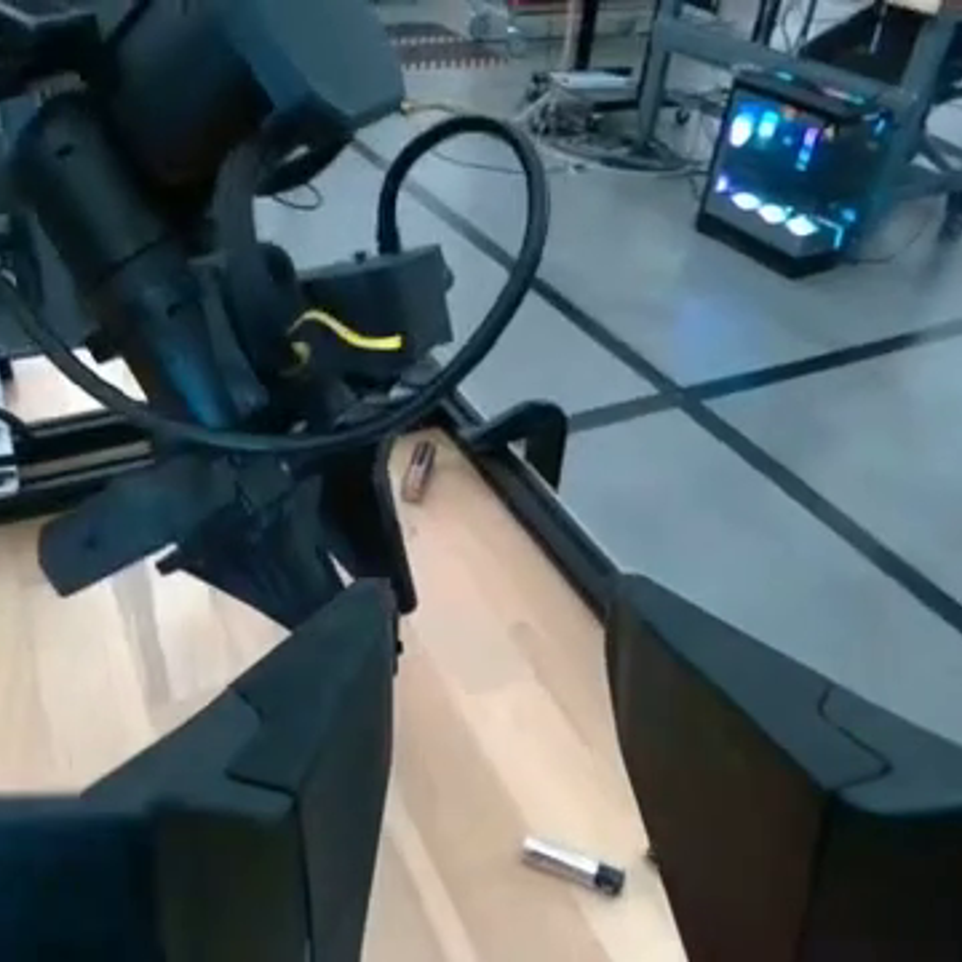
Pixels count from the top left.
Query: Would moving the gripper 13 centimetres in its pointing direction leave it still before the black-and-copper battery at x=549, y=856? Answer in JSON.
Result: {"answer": true}
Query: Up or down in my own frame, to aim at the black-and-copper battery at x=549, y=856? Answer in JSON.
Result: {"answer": "down"}
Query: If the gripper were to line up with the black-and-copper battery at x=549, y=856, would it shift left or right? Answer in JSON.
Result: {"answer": "right"}
